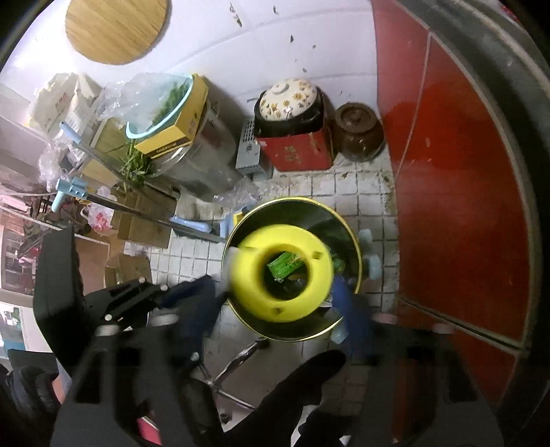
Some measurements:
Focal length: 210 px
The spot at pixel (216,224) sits 40 in from the camera.
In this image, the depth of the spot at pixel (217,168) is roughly 33 in.
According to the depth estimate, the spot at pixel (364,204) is 31 in from the camera.
